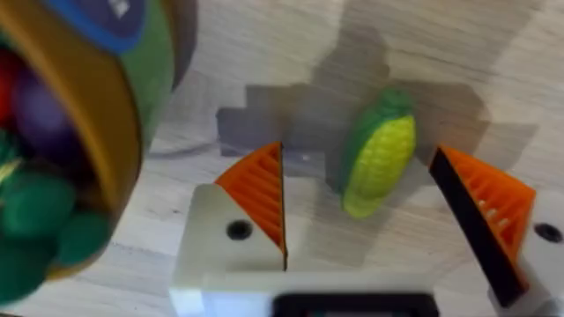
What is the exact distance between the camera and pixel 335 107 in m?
0.183

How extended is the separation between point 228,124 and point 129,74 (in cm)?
10.3

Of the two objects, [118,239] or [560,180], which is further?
[118,239]

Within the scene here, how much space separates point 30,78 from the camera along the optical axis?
85 millimetres

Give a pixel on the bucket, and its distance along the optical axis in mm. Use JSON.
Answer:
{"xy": [97, 123], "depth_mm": 78}

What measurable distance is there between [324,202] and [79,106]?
175 mm

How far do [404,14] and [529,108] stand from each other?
9.1 centimetres

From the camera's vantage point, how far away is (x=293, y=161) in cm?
20.6

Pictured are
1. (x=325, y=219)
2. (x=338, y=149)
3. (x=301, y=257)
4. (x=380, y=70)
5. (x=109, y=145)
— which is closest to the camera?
(x=109, y=145)

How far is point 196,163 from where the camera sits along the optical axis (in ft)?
0.694

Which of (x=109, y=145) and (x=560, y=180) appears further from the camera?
(x=560, y=180)

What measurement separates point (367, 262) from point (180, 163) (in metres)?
0.164

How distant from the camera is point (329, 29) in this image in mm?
160

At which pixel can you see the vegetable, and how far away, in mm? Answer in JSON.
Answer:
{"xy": [379, 158], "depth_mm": 185}

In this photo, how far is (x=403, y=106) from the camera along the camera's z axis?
0.179m

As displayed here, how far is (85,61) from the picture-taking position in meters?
0.077

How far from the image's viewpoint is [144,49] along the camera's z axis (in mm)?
102

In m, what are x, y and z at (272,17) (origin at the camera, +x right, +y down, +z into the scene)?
(-0.003, -0.071, 0.158)

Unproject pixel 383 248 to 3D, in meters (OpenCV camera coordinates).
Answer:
(0.080, 0.067, 0.247)
